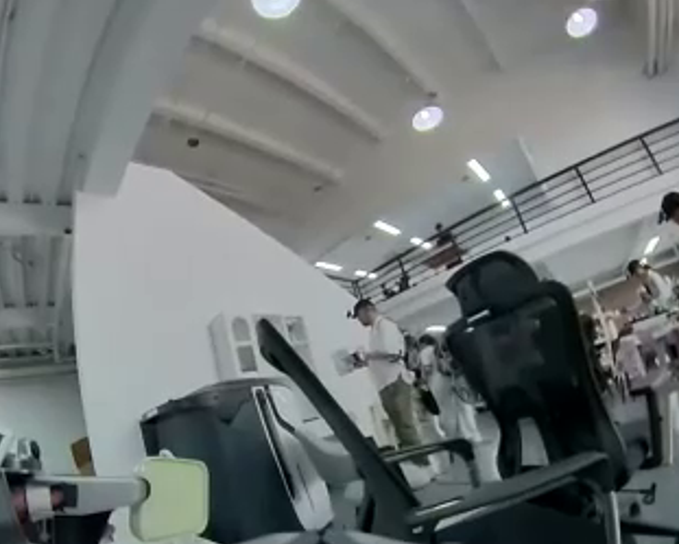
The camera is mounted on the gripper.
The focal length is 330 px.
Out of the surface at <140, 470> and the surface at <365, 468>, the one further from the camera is the surface at <365, 468>.
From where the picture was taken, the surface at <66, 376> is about 343.7cm away.
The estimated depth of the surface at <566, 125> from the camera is 504.6cm.
